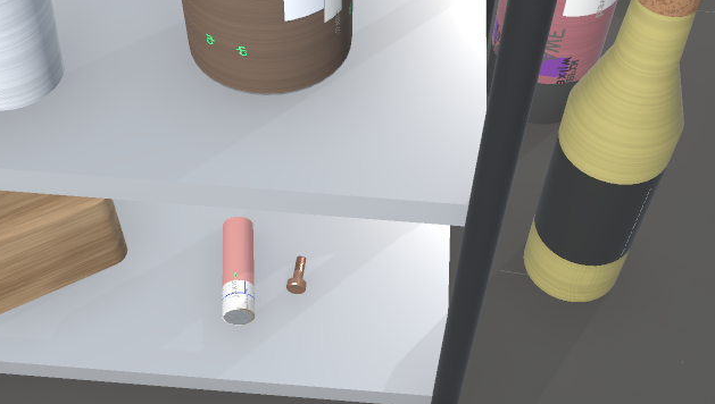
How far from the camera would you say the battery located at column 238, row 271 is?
53.1 cm
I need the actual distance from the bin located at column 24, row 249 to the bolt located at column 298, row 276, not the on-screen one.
15.2 cm
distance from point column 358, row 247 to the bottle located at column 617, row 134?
18.3 cm
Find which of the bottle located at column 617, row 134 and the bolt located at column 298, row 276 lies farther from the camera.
the bolt
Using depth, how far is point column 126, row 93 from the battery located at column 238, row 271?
15.8 cm
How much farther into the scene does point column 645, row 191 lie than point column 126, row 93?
7.7 cm
